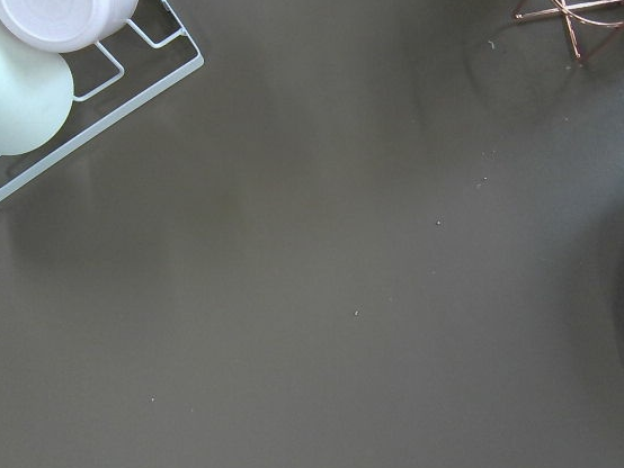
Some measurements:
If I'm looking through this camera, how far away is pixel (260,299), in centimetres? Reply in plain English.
The distance between the lens and pixel (260,299) is 39.0 cm.

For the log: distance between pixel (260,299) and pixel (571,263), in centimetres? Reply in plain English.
The distance from pixel (260,299) to pixel (571,263) is 23.1 cm.

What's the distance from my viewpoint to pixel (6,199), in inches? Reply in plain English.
Pixel (6,199) is at a depth of 15.8 in.

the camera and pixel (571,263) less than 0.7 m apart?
Yes.

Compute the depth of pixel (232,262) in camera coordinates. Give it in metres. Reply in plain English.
The camera sees pixel (232,262) at a depth of 0.394 m.

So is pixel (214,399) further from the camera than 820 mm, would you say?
No.

